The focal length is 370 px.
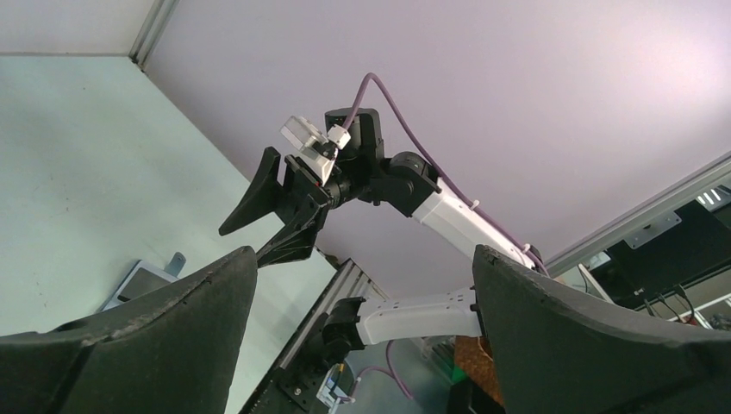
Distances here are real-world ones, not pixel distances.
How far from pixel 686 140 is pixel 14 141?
3.713 ft

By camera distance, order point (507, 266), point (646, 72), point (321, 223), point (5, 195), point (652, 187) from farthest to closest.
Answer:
point (652, 187) → point (646, 72) → point (5, 195) → point (321, 223) → point (507, 266)

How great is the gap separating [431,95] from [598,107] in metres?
0.317

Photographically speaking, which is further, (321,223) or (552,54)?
(552,54)

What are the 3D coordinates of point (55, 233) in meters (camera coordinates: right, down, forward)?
(-0.442, 0.036, 0.520)

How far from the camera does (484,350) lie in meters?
0.832

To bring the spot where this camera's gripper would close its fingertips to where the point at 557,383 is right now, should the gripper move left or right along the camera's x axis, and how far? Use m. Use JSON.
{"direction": "right", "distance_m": 0.044}

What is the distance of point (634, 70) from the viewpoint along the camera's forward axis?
2.162ft

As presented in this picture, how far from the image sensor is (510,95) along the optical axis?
0.730 m

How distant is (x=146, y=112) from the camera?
31.17 inches

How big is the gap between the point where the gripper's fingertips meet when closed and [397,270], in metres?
0.818

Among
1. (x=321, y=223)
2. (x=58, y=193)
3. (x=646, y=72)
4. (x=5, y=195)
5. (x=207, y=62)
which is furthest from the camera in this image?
(x=207, y=62)

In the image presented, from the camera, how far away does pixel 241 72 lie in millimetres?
865

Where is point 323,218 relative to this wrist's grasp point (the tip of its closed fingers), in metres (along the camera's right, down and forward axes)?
(-0.049, -0.006, 0.283)

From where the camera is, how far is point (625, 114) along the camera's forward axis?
2.256ft

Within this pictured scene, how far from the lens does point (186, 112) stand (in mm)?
940

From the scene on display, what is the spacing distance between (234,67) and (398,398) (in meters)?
0.829

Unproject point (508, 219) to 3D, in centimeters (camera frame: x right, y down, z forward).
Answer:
(31.3, 2.5, 82.3)

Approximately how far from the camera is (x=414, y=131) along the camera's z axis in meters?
0.807

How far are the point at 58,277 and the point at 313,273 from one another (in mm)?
463

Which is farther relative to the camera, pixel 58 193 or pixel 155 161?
pixel 155 161

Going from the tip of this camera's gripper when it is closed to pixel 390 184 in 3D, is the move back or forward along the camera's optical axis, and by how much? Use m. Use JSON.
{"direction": "forward", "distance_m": 0.320}

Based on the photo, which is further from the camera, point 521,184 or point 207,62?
point 207,62

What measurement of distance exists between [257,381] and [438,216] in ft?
1.297

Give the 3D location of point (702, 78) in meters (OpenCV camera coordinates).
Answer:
(0.581, -0.225, 0.636)

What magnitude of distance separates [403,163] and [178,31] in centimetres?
72.7

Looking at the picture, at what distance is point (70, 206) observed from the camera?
55.7 centimetres
